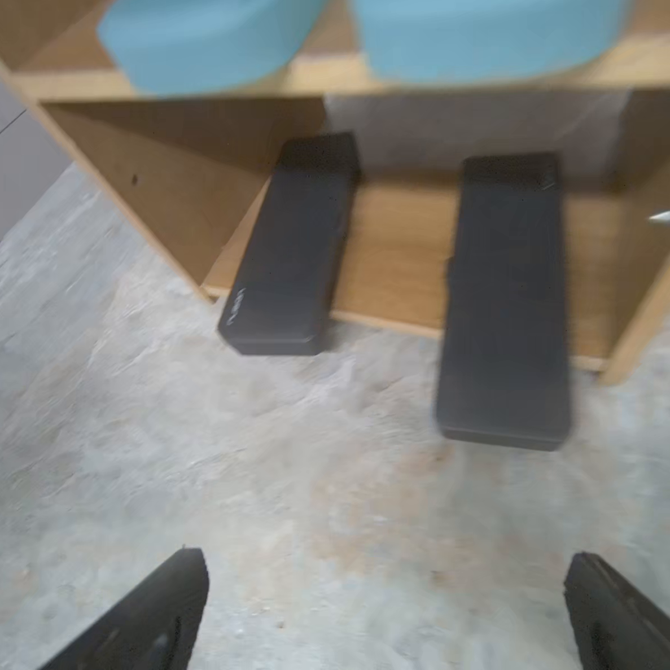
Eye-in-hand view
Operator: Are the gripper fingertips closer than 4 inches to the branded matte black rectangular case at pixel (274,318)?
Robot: No.
